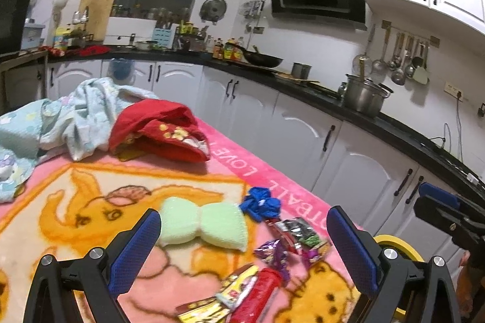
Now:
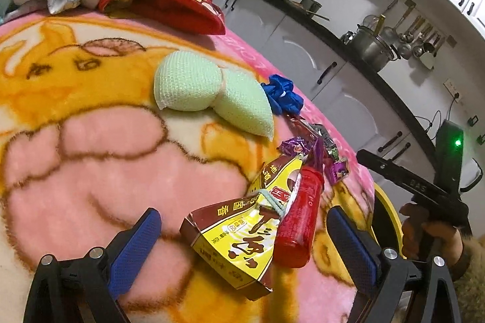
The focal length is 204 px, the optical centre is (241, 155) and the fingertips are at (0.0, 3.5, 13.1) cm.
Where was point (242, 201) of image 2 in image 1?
[205, 300]
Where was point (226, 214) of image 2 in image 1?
[194, 307]
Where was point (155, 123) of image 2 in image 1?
[161, 255]
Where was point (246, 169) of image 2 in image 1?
[223, 276]
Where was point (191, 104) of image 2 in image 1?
[182, 239]
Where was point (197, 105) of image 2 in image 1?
[186, 239]
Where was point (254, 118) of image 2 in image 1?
[224, 241]
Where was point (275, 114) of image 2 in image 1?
[257, 222]
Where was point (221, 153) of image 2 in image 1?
[205, 268]
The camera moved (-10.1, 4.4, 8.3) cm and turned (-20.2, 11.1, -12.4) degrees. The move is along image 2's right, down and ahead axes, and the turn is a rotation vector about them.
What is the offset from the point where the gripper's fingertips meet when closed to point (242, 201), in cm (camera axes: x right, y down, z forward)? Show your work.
Match in image 1: (205, 300)
Lens distortion: too large to triangulate
Depth by eye ~ 11.8 cm
Right of the camera = (x - centre x) * depth / focal length = (242 - 241) * 11.8 / 204 = 0.1 cm
Down from the camera = (y - centre y) * depth / focal length = (201 - 155) * 11.8 / 204 = 2.7 cm
Offset = (right, down, depth) - fingertips = (0.1, 2.7, 11.8) - (0.0, 3.5, 13.1) = (0.1, -0.8, -1.3) cm
Between the fingers? maybe
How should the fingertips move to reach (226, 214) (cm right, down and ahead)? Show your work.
Match in image 1: (194, 307)
Lens distortion: too large to triangulate
Depth by eye ~ 10.6 cm
Right of the camera = (x - centre x) * depth / focal length = (226 - 241) * 10.6 / 204 = -0.8 cm
Down from the camera = (y - centre y) * depth / focal length = (214 - 155) * 10.6 / 204 = 3.1 cm
Offset = (right, down, depth) - fingertips = (-0.8, 3.1, 10.6) - (0.0, 3.5, 13.1) = (-0.8, -0.4, -2.5) cm
Between the fingers? yes
